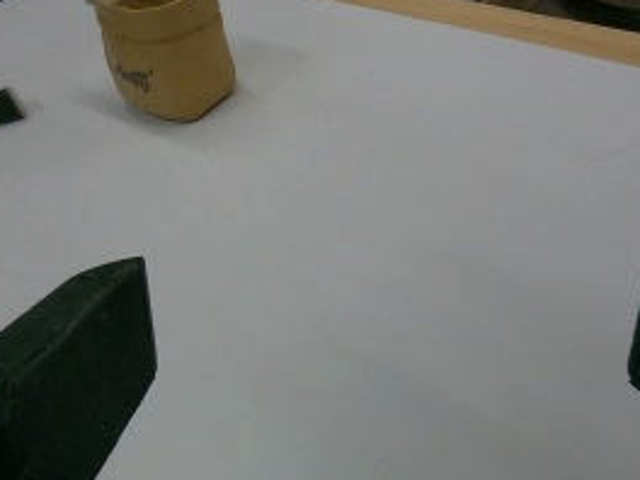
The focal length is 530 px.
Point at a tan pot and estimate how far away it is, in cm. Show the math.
Pixel: (168, 49)
Edge pixels: (108, 58), (221, 30)
Span in pixels = sqrt((221 - 108)^2 + (58 - 30)^2) = 116 px
Physical span: about 7.3 cm
Depth = focal length * physical span / span in pixels = 530 * 7.3 / 116 = 33.4 cm
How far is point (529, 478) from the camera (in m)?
0.180
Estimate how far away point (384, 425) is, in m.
0.198
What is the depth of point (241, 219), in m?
0.283
